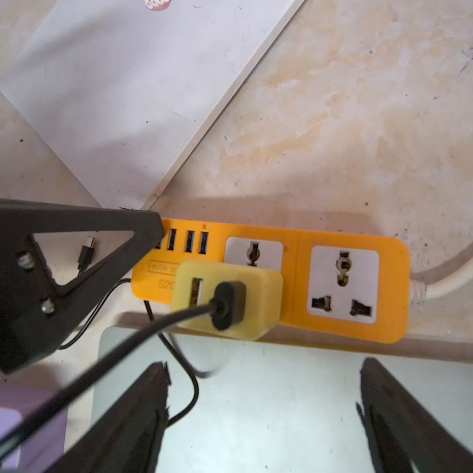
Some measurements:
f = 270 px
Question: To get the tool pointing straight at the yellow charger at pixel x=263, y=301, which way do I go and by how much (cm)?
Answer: Roughly 0.0 cm to the right and 2.1 cm up.

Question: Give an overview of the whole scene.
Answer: An orange power strip with USB ports and sockets sits on a beige marbled surface, and a pale yellow adapter with a black cable is plugged into it. A flat white panel lies above it and a pale grey flat surface is below. Black gripper parts come in from the left and the bottom edge.

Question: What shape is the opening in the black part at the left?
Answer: Roughly triangular

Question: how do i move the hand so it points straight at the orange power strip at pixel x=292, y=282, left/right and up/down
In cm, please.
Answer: Go 1.7 cm to the right and 0.1 cm up.

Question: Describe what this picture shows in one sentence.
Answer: An orange power strip with a yellow charger plugged into it lies on a marbled surface, with black gripper parts in view.

